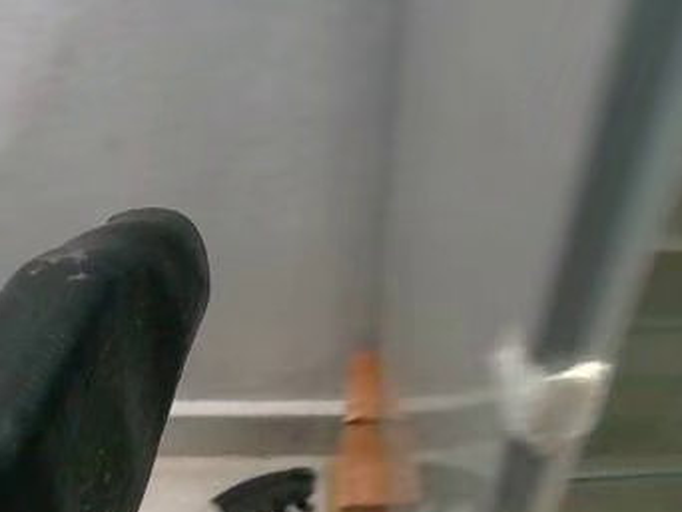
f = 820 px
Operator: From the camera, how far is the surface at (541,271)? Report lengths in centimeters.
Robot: 28.8cm.
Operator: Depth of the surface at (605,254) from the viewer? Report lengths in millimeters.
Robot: 250mm.
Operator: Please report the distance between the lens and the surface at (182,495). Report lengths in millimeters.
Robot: 959mm.
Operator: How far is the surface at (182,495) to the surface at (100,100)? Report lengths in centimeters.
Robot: 47.8cm.
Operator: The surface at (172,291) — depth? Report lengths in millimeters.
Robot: 93mm.
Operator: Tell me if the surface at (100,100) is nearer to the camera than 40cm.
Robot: No.
